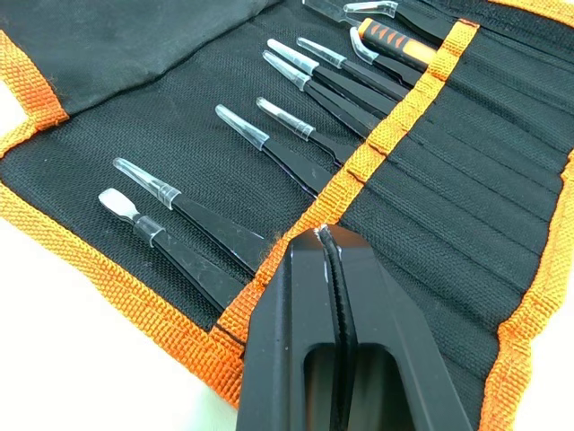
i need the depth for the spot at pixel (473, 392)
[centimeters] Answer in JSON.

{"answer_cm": 8.8}

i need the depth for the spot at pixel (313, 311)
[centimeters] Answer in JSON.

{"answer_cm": 6.2}

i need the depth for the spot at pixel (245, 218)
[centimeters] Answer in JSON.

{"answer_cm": 11.3}

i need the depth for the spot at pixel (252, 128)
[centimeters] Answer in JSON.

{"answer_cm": 13.2}

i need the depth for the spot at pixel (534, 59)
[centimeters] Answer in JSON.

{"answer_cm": 15.8}

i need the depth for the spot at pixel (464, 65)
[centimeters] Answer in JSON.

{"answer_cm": 15.5}

